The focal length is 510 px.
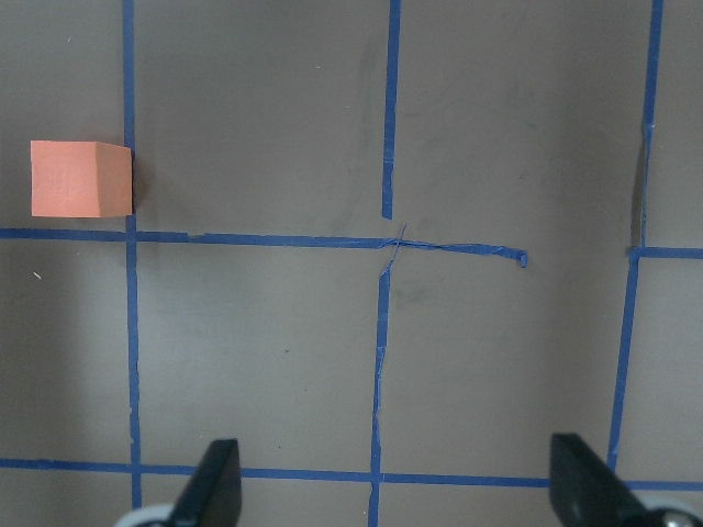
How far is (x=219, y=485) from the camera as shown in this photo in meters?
0.125

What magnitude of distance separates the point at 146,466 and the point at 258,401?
0.442 feet

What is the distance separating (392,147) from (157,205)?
0.231 m

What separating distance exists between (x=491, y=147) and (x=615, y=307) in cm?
19.7

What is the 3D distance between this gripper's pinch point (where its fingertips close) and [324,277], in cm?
33.9

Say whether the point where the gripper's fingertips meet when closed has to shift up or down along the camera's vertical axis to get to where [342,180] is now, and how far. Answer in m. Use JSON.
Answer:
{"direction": "up", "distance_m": 0.138}

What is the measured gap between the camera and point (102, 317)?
0.500 meters

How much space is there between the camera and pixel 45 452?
516 mm

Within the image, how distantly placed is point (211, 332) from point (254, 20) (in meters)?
0.296

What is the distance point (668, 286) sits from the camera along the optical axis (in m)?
0.491

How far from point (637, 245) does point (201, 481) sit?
484 millimetres

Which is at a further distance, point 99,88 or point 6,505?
point 6,505

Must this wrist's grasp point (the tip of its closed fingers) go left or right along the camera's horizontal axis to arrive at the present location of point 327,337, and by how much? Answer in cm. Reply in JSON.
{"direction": "left", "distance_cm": 3.7}

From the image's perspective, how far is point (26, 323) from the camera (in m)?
0.501

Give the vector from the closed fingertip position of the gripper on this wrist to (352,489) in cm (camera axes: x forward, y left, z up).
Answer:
(35.8, 1.3, -17.0)

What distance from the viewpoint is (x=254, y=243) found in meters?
0.490

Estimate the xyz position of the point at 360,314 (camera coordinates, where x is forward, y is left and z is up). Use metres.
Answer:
(0.497, -0.008, -0.048)

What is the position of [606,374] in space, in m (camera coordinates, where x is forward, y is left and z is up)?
(0.502, -0.251, -0.108)

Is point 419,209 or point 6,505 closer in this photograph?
point 419,209

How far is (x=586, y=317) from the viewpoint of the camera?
0.496 metres

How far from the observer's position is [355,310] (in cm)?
49.7

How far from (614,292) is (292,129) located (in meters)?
0.346

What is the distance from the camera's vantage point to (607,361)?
1.643 feet

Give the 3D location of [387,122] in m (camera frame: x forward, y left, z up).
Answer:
(0.476, -0.032, 0.134)
